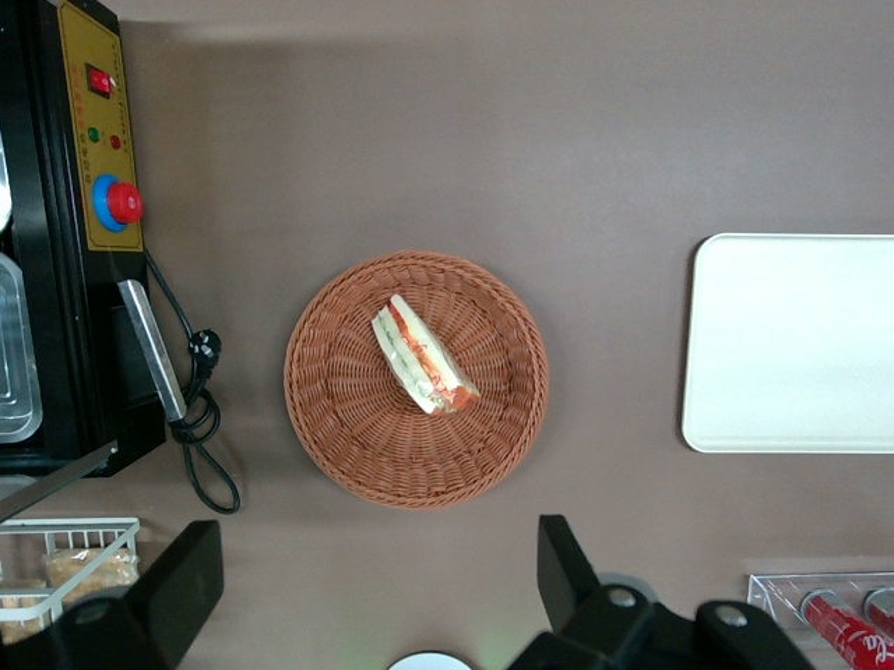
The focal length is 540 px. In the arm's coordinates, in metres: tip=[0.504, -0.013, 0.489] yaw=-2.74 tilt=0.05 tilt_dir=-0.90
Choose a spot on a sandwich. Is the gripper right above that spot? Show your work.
Sandwich: at (423, 358)
Where the gripper would land: (442, 346)
Error right in the image ≈ -0.018 m
Error up in the image ≈ -0.010 m
Image right, in the arm's axes = (cos(yaw), sin(yaw)) = (cos(-2.74), sin(-2.74)) = (-0.920, -0.391)
Image up, in the arm's axes = (-sin(yaw), cos(yaw)) = (0.391, -0.920)
Move = error right × image right + error up × image up = -0.018 × (-0.920, -0.391) + (-0.010) × (0.391, -0.920) = (0.013, 0.016) m
Goal = tip + move = (0.504, -0.013) + (0.013, 0.016) = (0.517, 0.003) m
Length of the move = √(0.013² + 0.016²) = 0.021 m
Lined up (within 0.02 m)? 0.021 ≥ 0.02, so no
